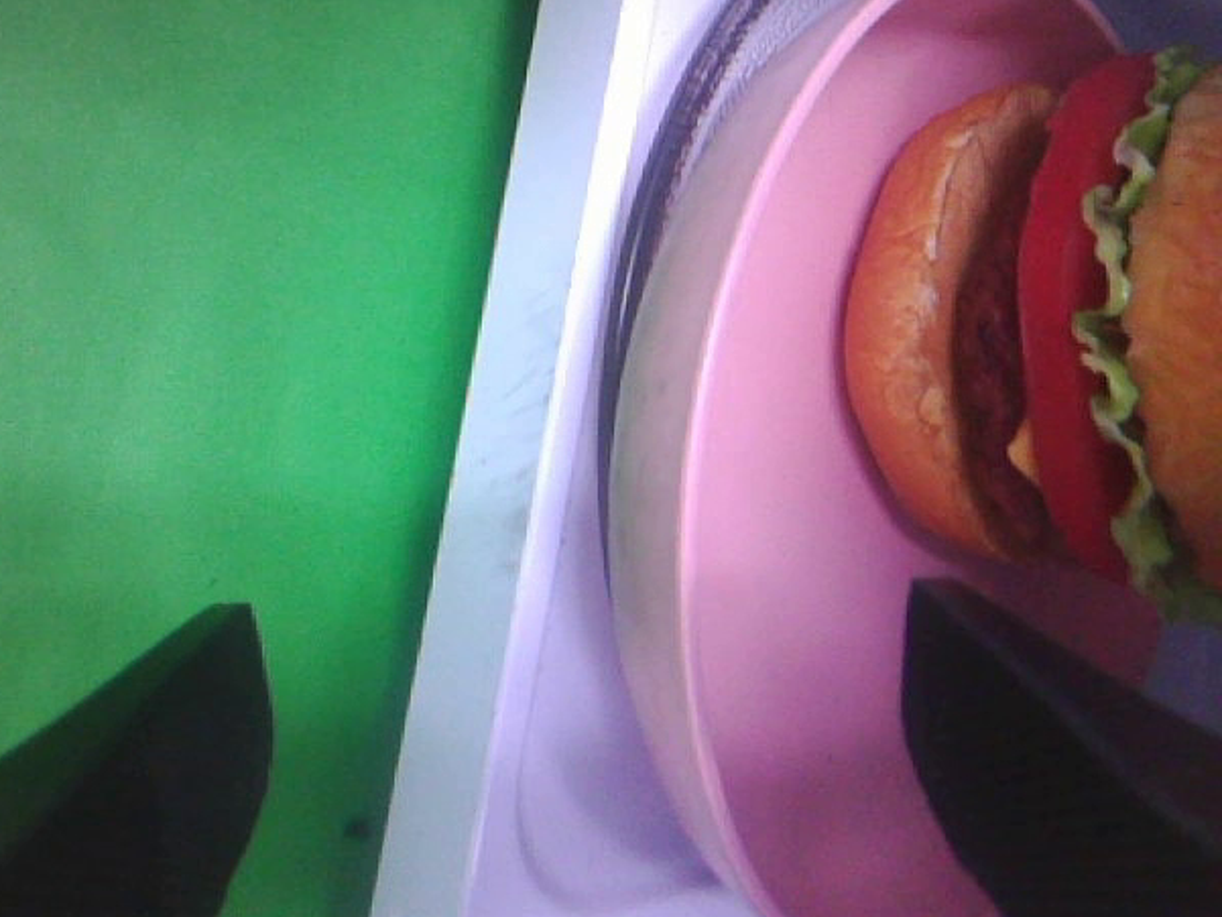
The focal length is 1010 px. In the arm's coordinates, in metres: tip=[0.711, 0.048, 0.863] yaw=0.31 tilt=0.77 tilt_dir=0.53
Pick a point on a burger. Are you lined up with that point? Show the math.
Burger: at (1033, 318)
Going straight down, the gripper lands at: (206, 488)
Error right in the picture ≈ 0.099 m
Error up in the picture ≈ 0.034 m
Picture right, in the arm's axes = (cos(yaw), sin(yaw)) = (cos(0.31), sin(0.31)) = (0.952, 0.305)
Picture up, in the arm's axes = (-sin(yaw), cos(yaw)) = (-0.305, 0.952)
Move = error right × picture right + error up × picture up = 0.099 × (0.952, 0.305) + 0.034 × (-0.305, 0.952) = (0.084, 0.063) m
Goal = tip + move = (0.711, 0.048) + (0.084, 0.063) = (0.795, 0.111) m
Distance to move = √(0.084² + 0.063²) = 0.105 m
Lined up (within 0.02 m)? 0.105 ≥ 0.02, so no
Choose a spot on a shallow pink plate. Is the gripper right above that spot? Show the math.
Shallow pink plate: at (767, 562)
Going straight down, the gripper lands at: (206, 488)
Error right in the picture ≈ 0.089 m
Error up in the picture ≈ -0.020 m
Picture right, in the arm's axes = (cos(yaw), sin(yaw)) = (cos(0.31), sin(0.31)) = (0.952, 0.305)
Picture up, in the arm's axes = (-sin(yaw), cos(yaw)) = (-0.305, 0.952)
Move = error right × picture right + error up × picture up = 0.089 × (0.952, 0.305) + (-0.020) × (-0.305, 0.952) = (0.091, 0.008) m
Goal = tip + move = (0.711, 0.048) + (0.091, 0.008) = (0.802, 0.056) m
Distance to move = √(0.091² + 0.008²) = 0.091 m
Lined up (within 0.02 m)? 0.091 ≥ 0.02, so no
